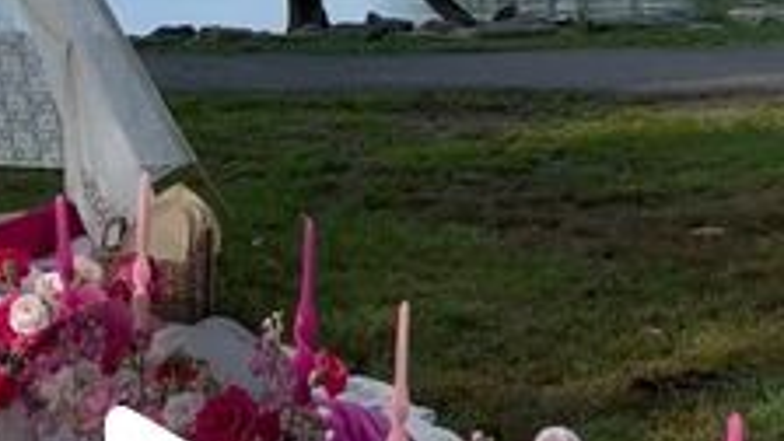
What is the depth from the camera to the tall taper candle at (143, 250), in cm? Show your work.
Edge pixels: (144, 174), (141, 325)
Actual size across the view ≈ 25.4 cm
Size in the image = √((144 − 141)² + (325 − 174)²) = 151 px
Focal length ≈ 1950 px
Depth = focal length × actual size / size in the image = 1950 × 25.4 / 151 = 328.0 cm
